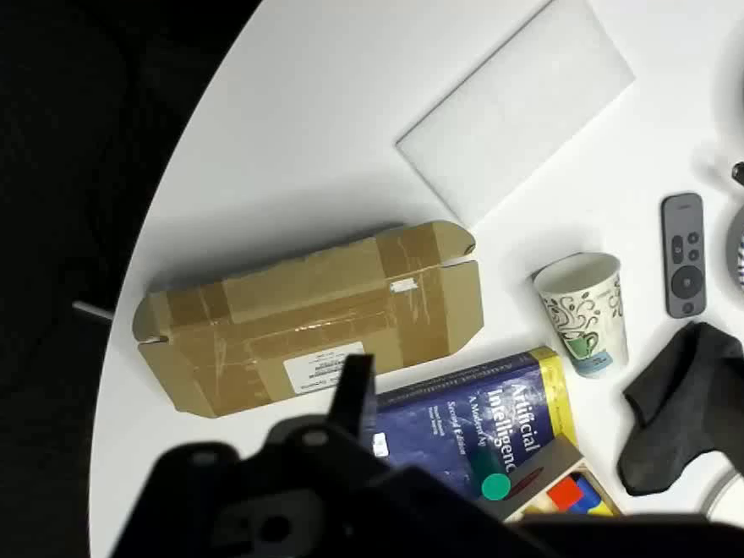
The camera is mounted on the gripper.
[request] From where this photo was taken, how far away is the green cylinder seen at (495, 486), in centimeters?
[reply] 63.9 cm
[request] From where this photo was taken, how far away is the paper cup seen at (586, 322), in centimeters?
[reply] 61.8 cm
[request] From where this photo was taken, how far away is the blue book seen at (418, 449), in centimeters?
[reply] 66.0 cm
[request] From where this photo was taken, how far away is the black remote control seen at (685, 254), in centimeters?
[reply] 69.0 cm
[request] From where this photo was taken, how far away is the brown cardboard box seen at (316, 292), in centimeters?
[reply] 54.6 cm
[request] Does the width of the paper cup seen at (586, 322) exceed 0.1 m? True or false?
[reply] false
